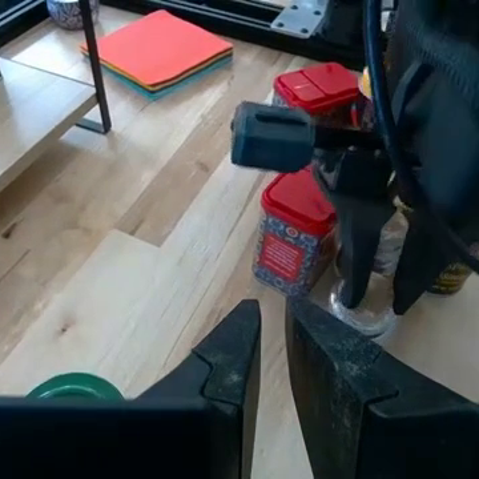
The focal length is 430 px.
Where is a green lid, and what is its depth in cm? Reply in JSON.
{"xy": [72, 385], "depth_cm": 15.9}
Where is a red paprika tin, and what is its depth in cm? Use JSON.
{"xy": [294, 253], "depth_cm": 27.0}
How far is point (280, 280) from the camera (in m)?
0.298
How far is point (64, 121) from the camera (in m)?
0.360
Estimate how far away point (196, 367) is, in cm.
6.9
